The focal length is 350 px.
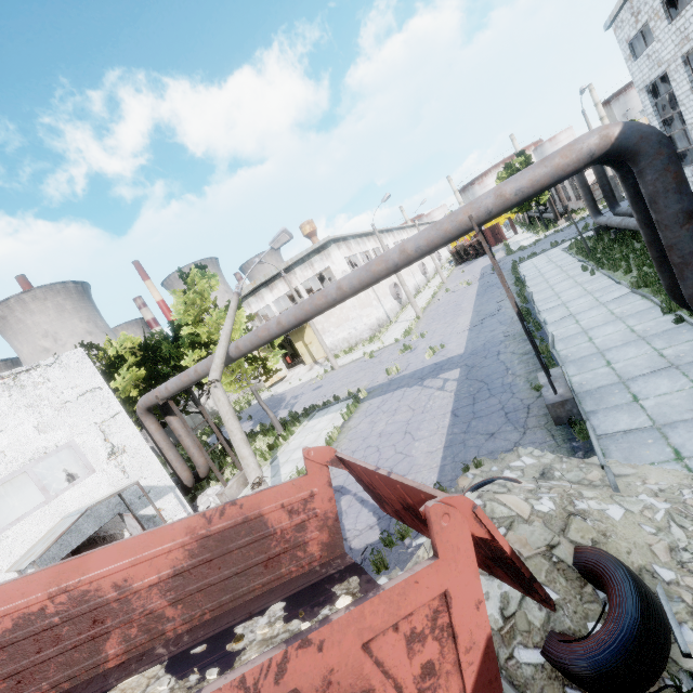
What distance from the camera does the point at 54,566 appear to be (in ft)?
13.1

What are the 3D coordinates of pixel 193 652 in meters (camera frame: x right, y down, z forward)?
(-1.78, 3.56, 4.03)

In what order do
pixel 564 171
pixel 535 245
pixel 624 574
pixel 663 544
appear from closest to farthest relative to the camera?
pixel 624 574 → pixel 663 544 → pixel 564 171 → pixel 535 245

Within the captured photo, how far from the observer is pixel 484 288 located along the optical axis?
27516 mm

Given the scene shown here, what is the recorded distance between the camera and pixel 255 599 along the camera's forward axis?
4812 mm

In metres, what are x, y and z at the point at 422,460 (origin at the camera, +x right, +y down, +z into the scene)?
(2.09, 3.13, 9.50)

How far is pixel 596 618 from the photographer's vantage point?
3941 millimetres

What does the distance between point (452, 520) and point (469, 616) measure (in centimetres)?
77

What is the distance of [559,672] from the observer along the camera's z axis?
370cm

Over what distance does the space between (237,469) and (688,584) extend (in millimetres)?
15610

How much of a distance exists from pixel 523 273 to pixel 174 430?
24401 mm

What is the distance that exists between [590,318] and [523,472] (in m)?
8.07

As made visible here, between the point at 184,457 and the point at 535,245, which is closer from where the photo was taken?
the point at 184,457

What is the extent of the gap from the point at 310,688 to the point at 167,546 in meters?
3.14

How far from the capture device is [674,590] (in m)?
4.10

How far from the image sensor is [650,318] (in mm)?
10188

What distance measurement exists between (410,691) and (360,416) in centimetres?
1280

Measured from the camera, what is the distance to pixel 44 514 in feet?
33.7

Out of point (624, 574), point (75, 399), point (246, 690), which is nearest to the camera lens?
point (246, 690)

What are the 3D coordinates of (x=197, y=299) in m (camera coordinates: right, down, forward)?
(-7.39, -2.34, 17.20)

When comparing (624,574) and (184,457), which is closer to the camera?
(624,574)

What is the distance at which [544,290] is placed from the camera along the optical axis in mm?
18453
